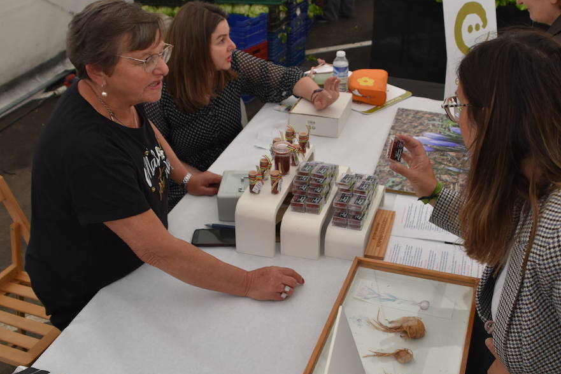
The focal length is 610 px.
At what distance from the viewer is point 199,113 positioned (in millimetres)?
2898

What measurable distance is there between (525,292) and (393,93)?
2.26 m

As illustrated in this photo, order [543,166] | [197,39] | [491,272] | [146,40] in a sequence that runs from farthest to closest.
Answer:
[197,39] → [146,40] → [491,272] → [543,166]

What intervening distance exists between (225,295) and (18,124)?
4.02 m

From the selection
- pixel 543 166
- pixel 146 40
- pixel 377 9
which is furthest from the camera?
pixel 377 9

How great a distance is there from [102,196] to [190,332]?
48 cm

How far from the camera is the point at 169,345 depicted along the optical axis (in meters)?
1.80

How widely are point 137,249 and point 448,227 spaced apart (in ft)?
3.17

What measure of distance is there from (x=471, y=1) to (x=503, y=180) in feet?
6.73

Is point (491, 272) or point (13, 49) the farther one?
point (13, 49)

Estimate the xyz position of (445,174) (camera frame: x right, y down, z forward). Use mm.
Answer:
(696, -52, 2570)

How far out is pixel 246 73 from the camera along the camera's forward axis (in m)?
3.14

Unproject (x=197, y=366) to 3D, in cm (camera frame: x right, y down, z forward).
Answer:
(-23, 50, 172)

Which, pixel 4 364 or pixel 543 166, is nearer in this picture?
pixel 543 166

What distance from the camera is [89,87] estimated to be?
192 centimetres

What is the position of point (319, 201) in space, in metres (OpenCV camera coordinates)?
(0.14, 0.05, 2.10)

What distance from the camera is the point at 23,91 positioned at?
5680 mm

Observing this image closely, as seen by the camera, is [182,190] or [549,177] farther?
[182,190]

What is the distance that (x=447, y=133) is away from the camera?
2.95 m

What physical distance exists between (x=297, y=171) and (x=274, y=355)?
710 mm

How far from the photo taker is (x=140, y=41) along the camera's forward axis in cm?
188

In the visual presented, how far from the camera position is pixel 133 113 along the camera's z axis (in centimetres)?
209

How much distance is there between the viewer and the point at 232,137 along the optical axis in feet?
10.2
